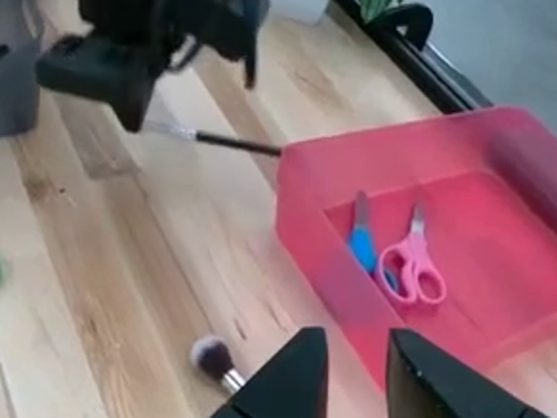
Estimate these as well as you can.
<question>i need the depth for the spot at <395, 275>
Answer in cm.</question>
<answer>45.5</answer>
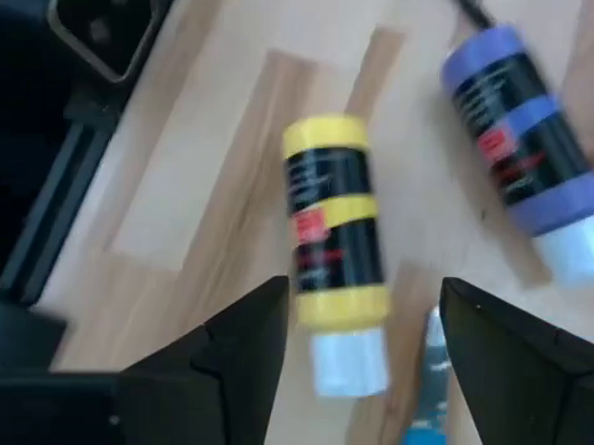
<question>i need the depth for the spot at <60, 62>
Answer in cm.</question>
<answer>16.3</answer>
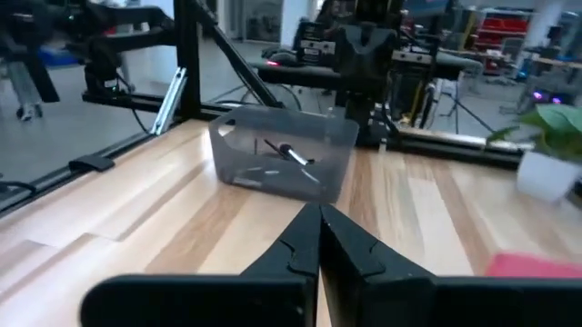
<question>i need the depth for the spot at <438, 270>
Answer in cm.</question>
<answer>30.3</answer>
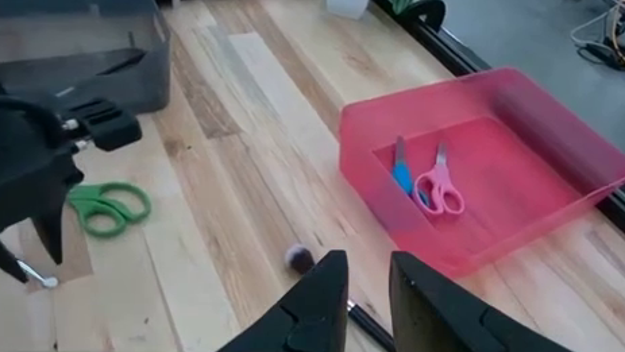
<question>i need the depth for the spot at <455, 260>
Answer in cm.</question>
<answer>34.5</answer>
